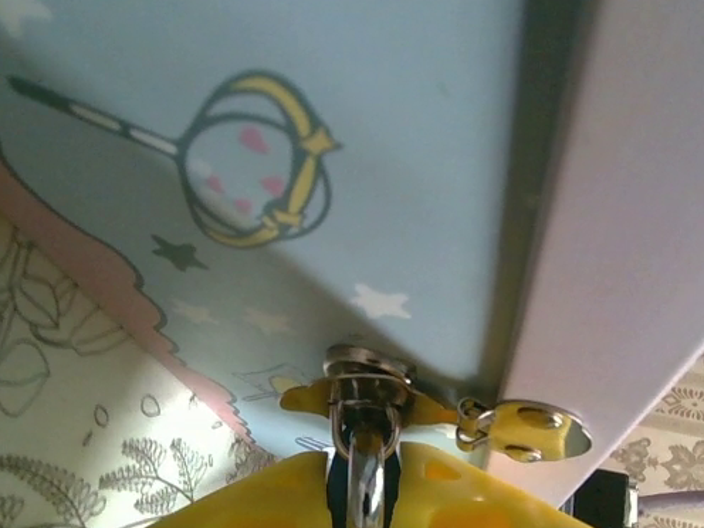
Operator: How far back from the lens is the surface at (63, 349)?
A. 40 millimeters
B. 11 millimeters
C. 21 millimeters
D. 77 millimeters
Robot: D. 77 millimeters
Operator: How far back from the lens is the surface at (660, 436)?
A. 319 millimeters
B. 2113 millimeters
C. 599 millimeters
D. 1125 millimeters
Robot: C. 599 millimeters
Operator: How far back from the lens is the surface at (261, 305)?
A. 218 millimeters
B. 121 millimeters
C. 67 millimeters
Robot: C. 67 millimeters
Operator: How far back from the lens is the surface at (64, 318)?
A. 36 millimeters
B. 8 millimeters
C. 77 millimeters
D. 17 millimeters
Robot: C. 77 millimeters
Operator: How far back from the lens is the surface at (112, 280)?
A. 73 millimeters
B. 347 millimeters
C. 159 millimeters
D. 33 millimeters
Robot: A. 73 millimeters
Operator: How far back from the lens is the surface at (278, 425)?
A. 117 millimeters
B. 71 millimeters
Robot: A. 117 millimeters
